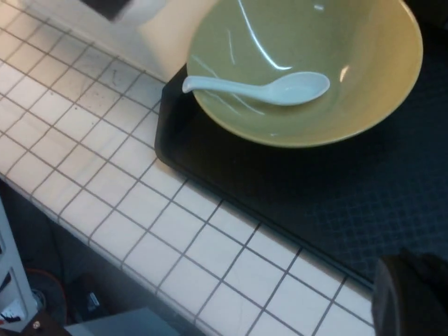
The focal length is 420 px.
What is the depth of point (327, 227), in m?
0.396
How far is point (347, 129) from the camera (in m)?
0.354
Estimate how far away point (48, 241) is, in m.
1.208
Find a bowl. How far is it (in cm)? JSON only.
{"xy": [350, 40], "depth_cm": 42.6}
